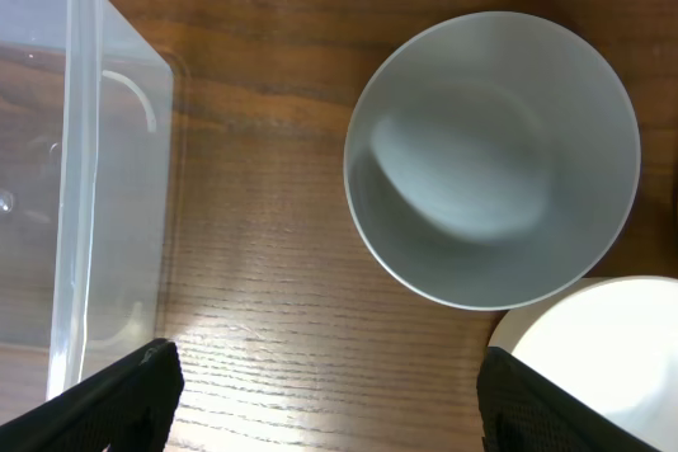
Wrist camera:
Q1. From the viewpoint of someone looking out from the camera, is the container near [46, 80] on their left or right?
A1. Left.

Q2. To centre the smooth grey cup in the shot, which way should the camera pan, right or left?
A2. Right.

Q3. Say someone nudges the smooth grey cup straight away from the middle of the picture. Would it slide left or right?
A3. Right.

